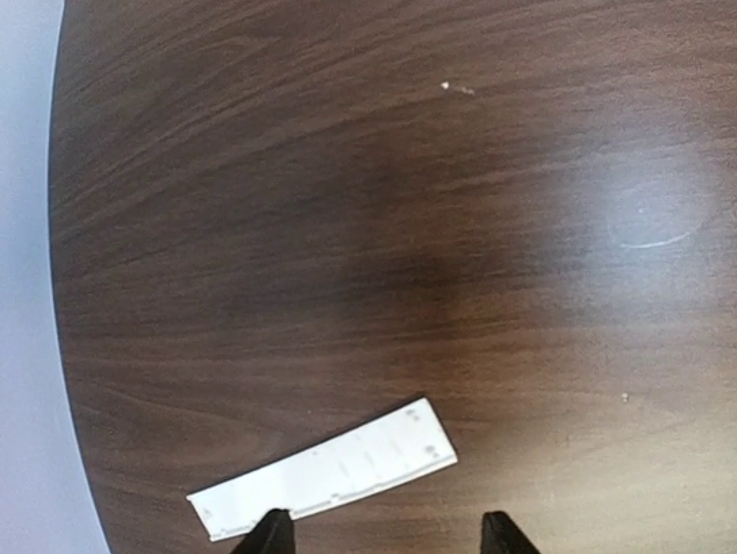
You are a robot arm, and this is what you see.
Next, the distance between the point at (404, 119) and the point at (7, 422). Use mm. Somewhere around 328 mm.
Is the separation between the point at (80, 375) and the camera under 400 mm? yes
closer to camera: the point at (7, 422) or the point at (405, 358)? The point at (405, 358) is closest.
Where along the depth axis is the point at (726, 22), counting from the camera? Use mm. Its depth is about 128 mm.
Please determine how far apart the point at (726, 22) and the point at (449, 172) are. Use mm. Around 139 mm, point to point.
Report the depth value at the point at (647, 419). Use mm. About 145 mm from the camera.
